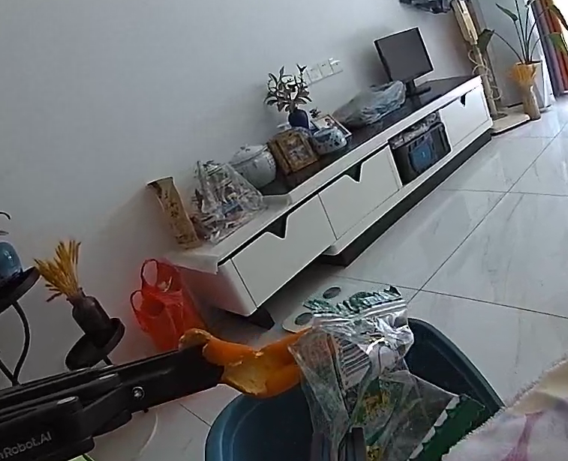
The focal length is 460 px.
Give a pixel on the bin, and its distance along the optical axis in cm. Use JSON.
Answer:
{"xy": [245, 437], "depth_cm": 31.6}

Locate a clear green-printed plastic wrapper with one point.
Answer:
(367, 369)

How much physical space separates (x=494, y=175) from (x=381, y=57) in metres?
0.84

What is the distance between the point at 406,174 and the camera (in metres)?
1.96

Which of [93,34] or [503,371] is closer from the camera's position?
[503,371]

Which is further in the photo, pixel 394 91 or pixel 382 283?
pixel 394 91

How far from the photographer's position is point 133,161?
160.7 cm

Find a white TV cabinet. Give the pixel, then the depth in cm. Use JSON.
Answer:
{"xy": [351, 190], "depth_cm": 179.0}

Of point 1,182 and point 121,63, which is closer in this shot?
point 1,182

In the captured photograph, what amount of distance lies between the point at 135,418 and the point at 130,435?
0.267 ft

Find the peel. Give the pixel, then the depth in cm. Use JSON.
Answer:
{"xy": [253, 366], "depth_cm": 18.9}

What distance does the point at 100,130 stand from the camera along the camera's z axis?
1535mm

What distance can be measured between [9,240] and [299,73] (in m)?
1.34

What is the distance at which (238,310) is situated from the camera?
5.147 ft

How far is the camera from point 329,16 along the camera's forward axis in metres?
2.14

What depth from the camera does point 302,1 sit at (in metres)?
2.04

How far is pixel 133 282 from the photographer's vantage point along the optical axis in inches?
63.12

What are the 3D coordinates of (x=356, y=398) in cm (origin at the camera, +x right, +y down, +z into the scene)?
(1.7, 3.9, 10.2)

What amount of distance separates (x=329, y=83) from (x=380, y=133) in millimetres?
435

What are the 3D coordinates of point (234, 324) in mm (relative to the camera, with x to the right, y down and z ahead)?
(-187, 348, 1691)

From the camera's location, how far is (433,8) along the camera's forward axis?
2.54m
